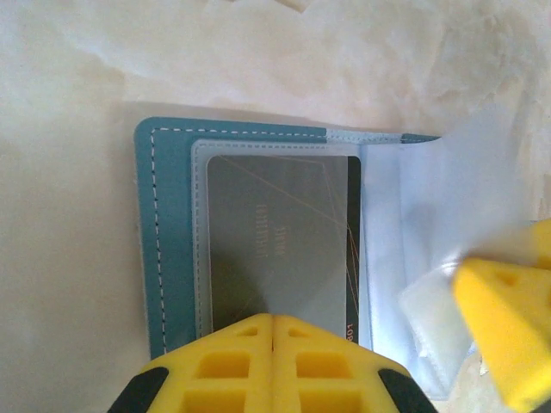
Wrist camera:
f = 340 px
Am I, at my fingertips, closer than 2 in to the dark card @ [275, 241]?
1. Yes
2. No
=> 1
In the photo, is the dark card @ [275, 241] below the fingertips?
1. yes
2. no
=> 2
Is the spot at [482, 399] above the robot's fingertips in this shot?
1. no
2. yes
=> 1
